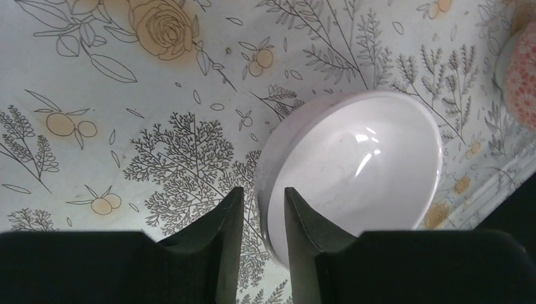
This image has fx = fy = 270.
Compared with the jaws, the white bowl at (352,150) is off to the right.
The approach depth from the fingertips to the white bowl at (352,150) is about 3.8 cm.
